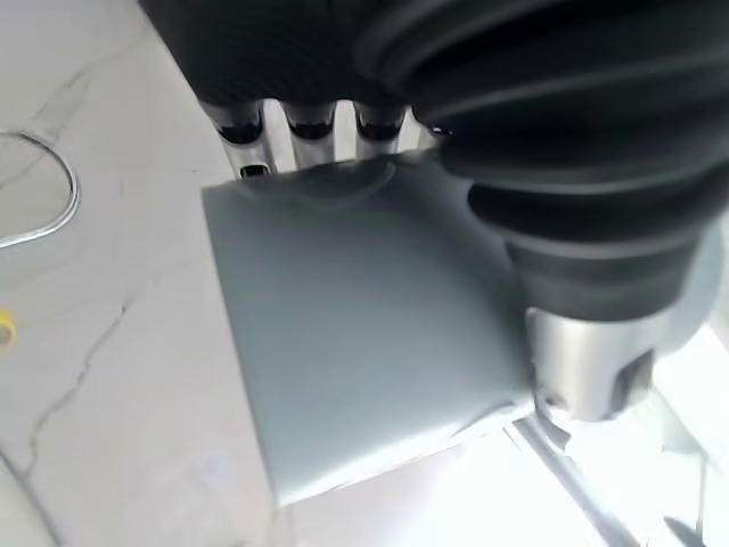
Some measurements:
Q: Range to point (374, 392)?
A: Roughly 3.2in
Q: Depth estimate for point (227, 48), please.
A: Roughly 2.5in
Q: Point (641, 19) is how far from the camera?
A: Roughly 1.5in
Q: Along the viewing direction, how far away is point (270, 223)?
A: Roughly 3.5in
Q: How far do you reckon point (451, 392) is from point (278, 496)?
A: Roughly 2.2in
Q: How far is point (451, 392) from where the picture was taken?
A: Roughly 3.3in
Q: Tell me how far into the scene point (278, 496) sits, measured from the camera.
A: Roughly 3.8in
